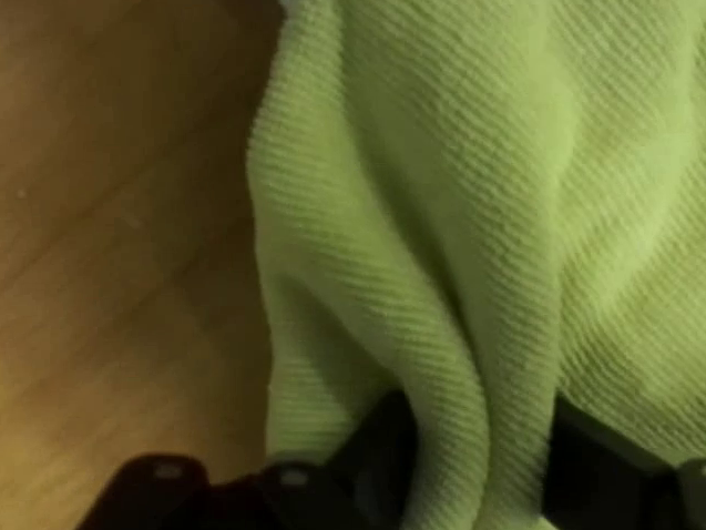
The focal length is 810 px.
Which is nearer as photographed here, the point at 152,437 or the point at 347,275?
the point at 347,275

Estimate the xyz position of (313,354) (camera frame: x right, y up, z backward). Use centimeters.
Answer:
(-0.7, -1.6, -14.7)

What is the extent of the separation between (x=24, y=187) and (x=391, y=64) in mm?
71

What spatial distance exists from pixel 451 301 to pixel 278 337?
32 millimetres

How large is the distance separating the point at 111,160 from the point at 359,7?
54 mm

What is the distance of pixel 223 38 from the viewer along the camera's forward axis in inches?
5.93

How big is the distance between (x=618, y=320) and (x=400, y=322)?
50 mm

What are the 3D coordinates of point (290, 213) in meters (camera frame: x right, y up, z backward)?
(-0.010, 0.008, -0.136)

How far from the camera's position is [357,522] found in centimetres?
10.5

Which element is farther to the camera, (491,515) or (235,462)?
(235,462)

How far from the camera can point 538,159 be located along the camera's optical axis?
0.135m

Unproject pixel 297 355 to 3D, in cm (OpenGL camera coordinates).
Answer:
(-1.0, -1.7, -14.7)

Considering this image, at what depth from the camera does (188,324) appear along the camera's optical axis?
0.157 m

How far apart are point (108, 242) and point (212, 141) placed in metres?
0.027

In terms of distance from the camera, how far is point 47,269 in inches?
6.00

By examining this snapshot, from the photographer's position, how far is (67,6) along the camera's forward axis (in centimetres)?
14.6

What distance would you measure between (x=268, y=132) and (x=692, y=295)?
0.089 m

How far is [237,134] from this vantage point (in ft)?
0.504

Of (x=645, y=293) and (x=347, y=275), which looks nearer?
(x=347, y=275)

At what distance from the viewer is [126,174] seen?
0.152 metres

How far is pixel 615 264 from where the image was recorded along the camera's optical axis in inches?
6.26
